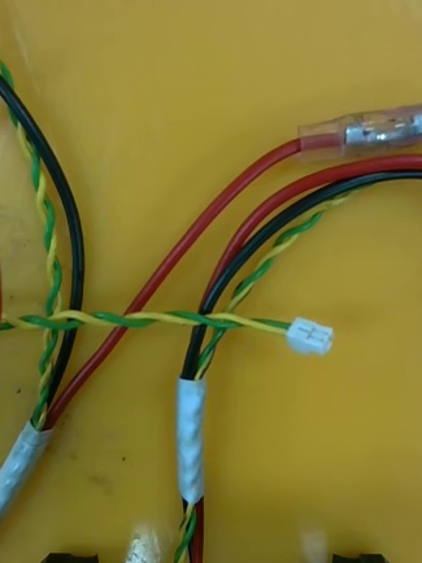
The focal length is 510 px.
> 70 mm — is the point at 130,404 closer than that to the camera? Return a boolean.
False
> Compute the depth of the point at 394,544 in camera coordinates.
Around 94 mm
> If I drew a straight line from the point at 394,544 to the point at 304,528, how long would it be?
Around 18 mm
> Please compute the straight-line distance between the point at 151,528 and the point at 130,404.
Around 26 mm
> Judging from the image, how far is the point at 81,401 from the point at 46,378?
Around 8 mm
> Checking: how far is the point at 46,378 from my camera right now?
Around 83 mm
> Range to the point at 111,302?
Around 84 mm
